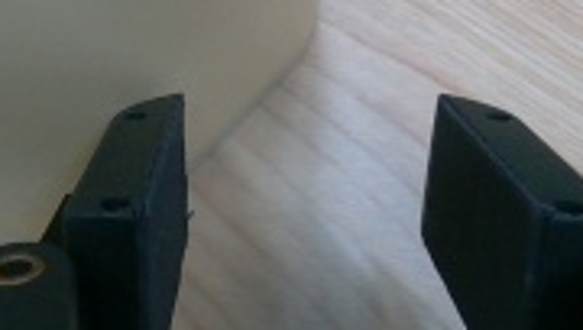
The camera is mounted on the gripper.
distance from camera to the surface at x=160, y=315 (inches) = 3.2
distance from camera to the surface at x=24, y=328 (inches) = 2.4
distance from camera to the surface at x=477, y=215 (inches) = 3.4
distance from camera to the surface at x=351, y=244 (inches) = 5.1
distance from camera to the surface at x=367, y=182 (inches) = 5.3
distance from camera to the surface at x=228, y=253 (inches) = 5.0
